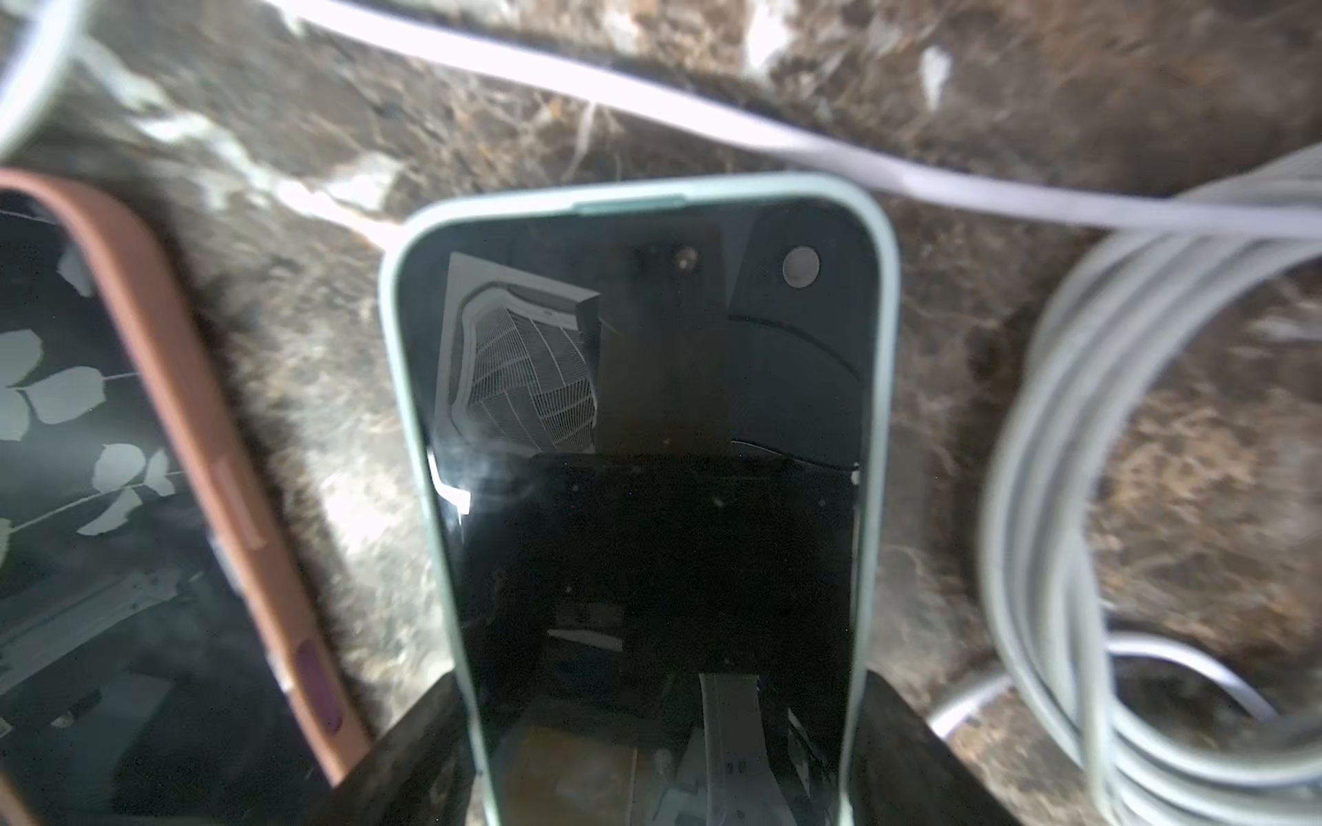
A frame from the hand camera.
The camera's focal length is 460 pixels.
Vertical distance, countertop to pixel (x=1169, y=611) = 0.0 inches.
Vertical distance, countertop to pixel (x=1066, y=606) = 0.6 inches.
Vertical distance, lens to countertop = 3.6 inches.
